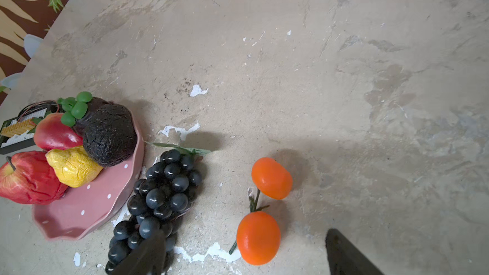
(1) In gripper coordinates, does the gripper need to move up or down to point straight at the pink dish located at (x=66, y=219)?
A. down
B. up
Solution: A
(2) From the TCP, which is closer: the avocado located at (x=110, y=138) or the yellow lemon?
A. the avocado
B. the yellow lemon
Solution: A
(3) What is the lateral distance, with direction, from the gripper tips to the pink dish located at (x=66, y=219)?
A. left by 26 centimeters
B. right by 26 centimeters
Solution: A
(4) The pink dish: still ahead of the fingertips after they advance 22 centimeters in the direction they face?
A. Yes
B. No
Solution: B
